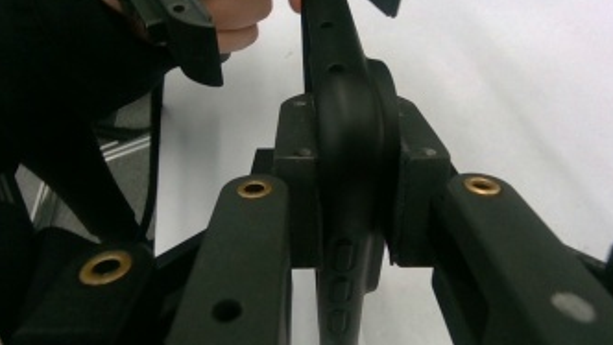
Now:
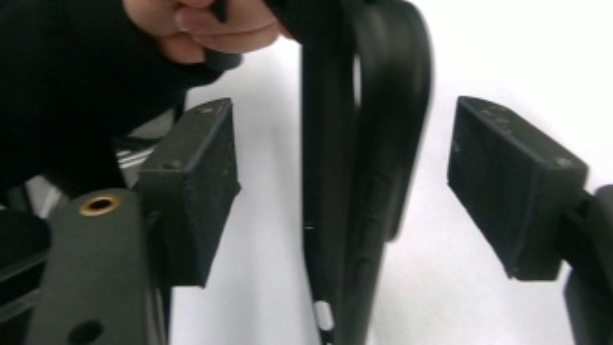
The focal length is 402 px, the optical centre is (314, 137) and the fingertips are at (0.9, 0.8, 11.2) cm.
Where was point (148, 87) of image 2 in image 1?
[124, 71]
